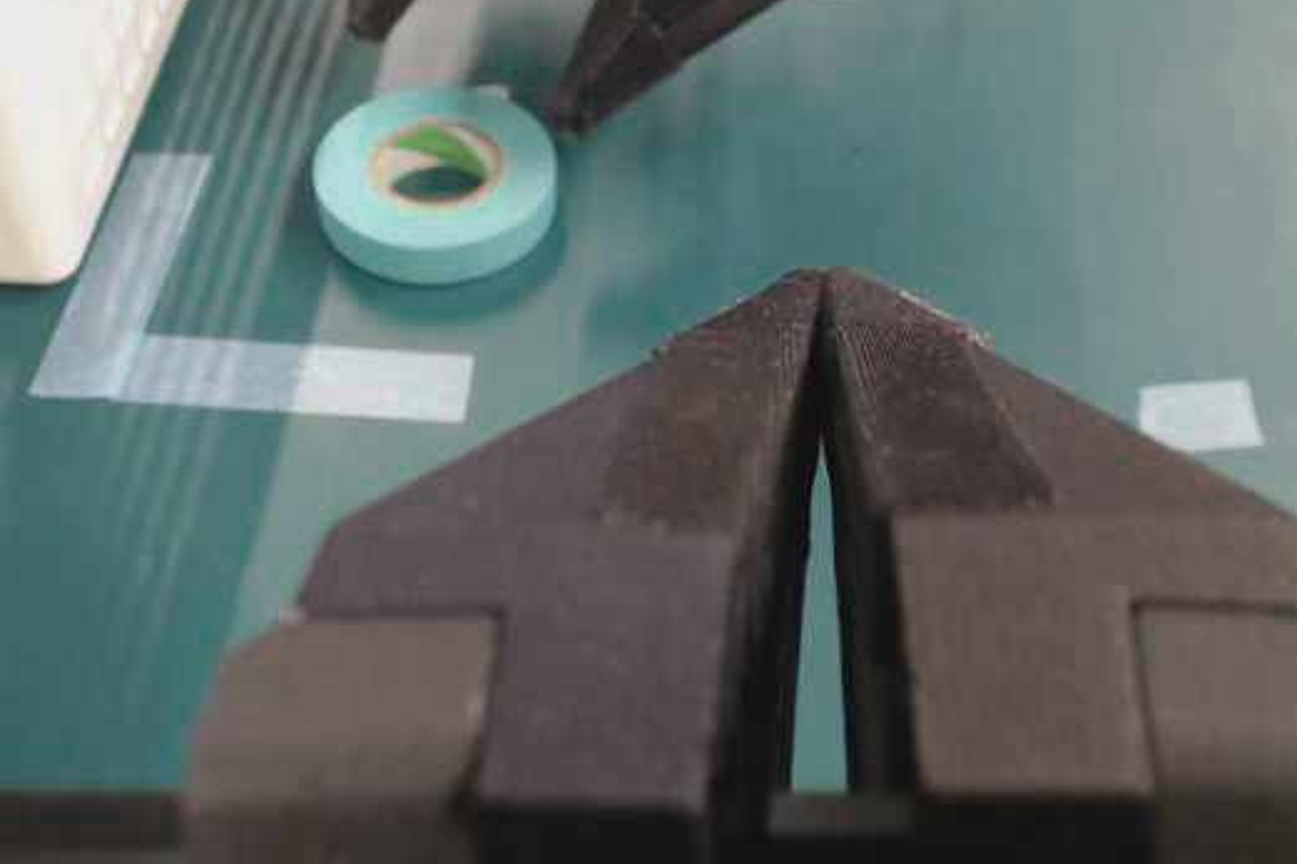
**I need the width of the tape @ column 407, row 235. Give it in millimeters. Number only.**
52

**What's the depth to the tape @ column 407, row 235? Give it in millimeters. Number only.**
339

